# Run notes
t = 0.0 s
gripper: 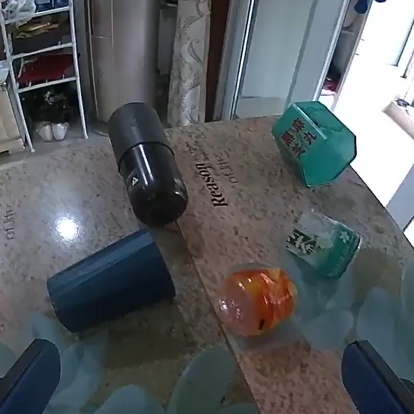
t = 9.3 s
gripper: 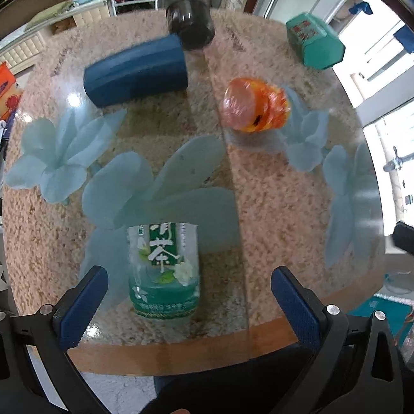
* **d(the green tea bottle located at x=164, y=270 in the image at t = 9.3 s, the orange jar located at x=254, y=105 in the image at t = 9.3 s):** 0.169 m
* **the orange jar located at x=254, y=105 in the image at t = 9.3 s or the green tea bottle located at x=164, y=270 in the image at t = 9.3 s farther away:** the orange jar
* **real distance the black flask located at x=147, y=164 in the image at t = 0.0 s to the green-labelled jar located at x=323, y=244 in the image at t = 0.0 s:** 0.219 m
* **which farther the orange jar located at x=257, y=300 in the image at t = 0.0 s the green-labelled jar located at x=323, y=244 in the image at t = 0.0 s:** the green-labelled jar
